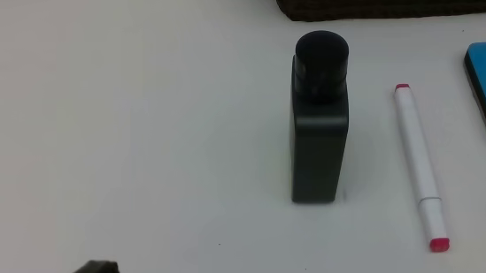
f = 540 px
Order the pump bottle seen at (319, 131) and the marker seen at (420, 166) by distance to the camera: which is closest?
the pump bottle
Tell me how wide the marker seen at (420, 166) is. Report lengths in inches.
0.7 inches
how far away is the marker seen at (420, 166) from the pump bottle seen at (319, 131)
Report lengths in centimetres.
12.4 centimetres
